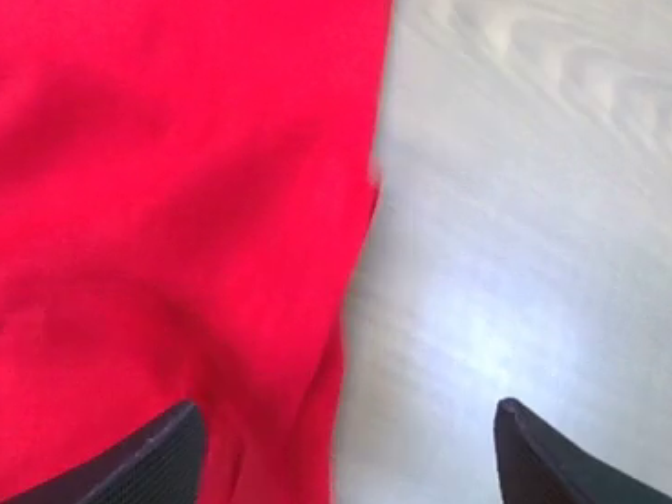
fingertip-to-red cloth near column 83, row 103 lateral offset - 82 millimeters to the left
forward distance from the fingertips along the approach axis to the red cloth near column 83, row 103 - 110 millimeters
